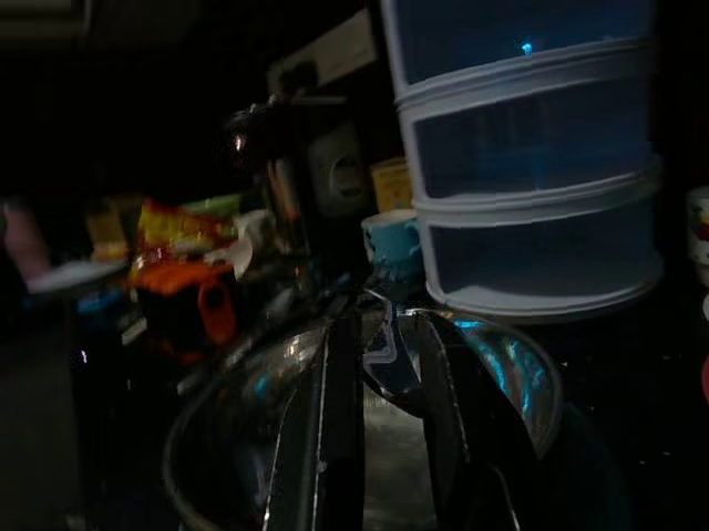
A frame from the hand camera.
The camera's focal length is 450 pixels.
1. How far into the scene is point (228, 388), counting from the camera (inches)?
around 9.6 inches
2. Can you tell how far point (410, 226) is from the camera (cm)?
around 58.3 centimeters
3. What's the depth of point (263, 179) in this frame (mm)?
around 642 millimeters
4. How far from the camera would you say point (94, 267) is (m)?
around 1.078 meters
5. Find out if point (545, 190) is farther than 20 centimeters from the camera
yes
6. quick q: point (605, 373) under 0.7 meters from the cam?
yes
